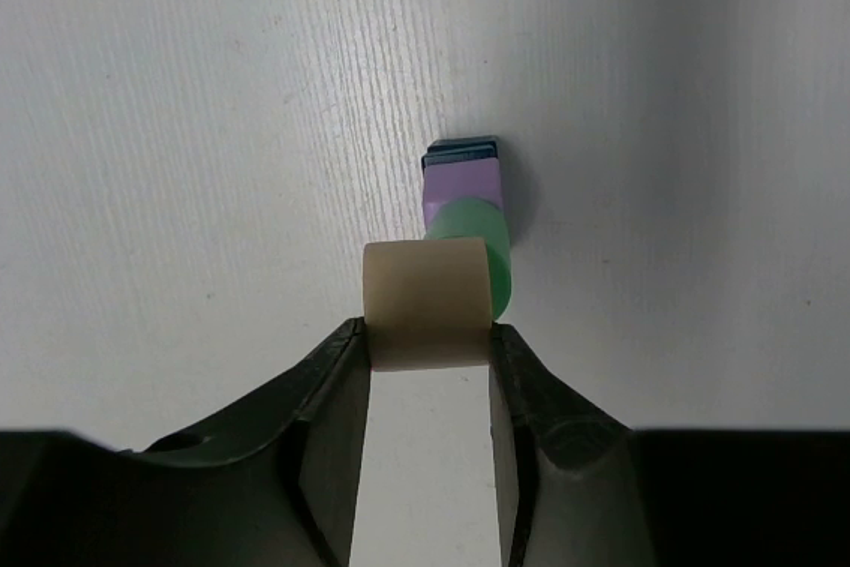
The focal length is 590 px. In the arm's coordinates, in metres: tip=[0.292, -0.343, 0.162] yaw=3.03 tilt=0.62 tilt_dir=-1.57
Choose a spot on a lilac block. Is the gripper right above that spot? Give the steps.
Lilac block: at (457, 180)
Going straight down, the gripper lands at: (430, 335)
Offset right in the image ≈ 0.000 m
Offset up in the image ≈ 0.028 m
Image right, in the arm's axes = (cos(yaw), sin(yaw)) = (cos(3.03), sin(3.03)) = (-0.994, 0.111)
Image up, in the arm's axes = (-sin(yaw), cos(yaw)) = (-0.111, -0.994)
Move = offset right * image right + offset up * image up = 0.000 * (-0.994, 0.111) + 0.028 * (-0.111, -0.994) = (-0.003, -0.028) m
New position = tip + move = (0.292, -0.343) + (-0.003, -0.028) = (0.289, -0.371) m
Length of the move = sqrt((-0.003)^2 + (-0.028)^2) = 0.028 m
Lined up (within 0.02 m)? 0.028 >= 0.02, so no
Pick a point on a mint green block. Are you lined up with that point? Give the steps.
Mint green block: at (465, 218)
Going straight down, the gripper lands at: (430, 335)
Offset right in the image ≈ 0.005 m
Offset up in the image ≈ 0.019 m
Image right, in the arm's axes = (cos(yaw), sin(yaw)) = (cos(3.03), sin(3.03)) = (-0.994, 0.111)
Image up, in the arm's axes = (-sin(yaw), cos(yaw)) = (-0.111, -0.994)
Move = offset right * image right + offset up * image up = 0.005 * (-0.994, 0.111) + 0.019 * (-0.111, -0.994) = (-0.007, -0.018) m
New position = tip + move = (0.292, -0.343) + (-0.007, -0.018) = (0.285, -0.361) m
Length of the move = sqrt((-0.007)^2 + (-0.018)^2) = 0.019 m
Lined up (within 0.02 m)? 0.019 < 0.02, so yes
